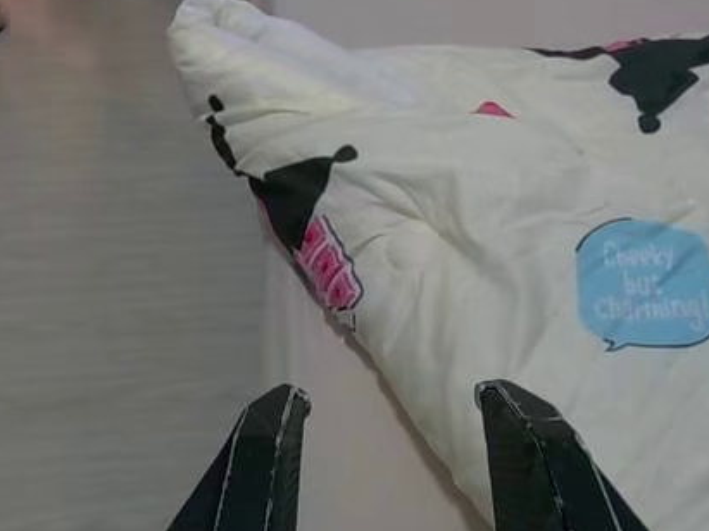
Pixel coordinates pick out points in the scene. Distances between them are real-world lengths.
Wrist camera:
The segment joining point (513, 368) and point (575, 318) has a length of 4.5cm.
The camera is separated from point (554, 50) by 72.2cm.
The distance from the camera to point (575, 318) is 38.1cm.
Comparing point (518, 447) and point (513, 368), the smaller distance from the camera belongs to point (518, 447).
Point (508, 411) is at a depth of 10.6cm.
